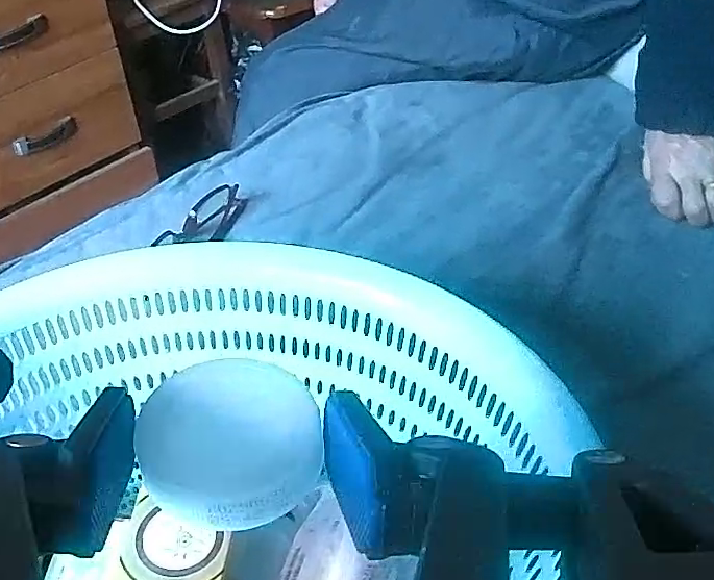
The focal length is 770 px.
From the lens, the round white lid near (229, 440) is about 5 in away.
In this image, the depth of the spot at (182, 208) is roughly 26 in.
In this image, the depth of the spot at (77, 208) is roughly 51 in.
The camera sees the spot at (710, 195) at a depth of 23 in.
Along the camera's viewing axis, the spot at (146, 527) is 12 in out.
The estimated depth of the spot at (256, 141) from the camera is 30 in.
